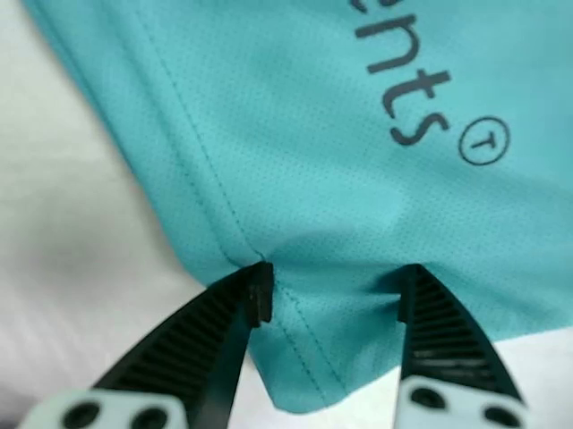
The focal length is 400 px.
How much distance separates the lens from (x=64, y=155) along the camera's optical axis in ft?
0.34

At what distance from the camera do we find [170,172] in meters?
0.11

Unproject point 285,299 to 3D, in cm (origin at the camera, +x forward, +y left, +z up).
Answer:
(12.7, 0.0, -2.7)

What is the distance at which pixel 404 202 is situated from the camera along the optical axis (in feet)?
0.39

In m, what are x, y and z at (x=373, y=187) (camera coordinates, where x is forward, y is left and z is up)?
(0.116, -0.025, 0.008)

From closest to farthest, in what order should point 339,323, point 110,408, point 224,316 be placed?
point 110,408 < point 224,316 < point 339,323

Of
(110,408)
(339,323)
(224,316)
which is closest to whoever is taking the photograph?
(110,408)

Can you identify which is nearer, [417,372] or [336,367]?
[417,372]

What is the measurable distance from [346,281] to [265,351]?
3.5 centimetres

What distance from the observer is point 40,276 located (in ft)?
0.38

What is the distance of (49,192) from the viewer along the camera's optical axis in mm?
106

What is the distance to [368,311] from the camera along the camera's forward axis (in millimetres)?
130

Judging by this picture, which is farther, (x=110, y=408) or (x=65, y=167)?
(x=65, y=167)

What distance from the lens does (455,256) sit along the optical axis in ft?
0.41

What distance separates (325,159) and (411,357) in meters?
0.06

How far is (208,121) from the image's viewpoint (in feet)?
0.35

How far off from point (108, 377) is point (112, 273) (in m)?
0.04

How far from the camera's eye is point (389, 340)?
0.431ft

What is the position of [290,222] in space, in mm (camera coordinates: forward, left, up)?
(114, -1, -2)

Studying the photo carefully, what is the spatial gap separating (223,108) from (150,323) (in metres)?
0.07

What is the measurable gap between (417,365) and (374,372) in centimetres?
5.1

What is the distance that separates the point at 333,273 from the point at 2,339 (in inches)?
4.17
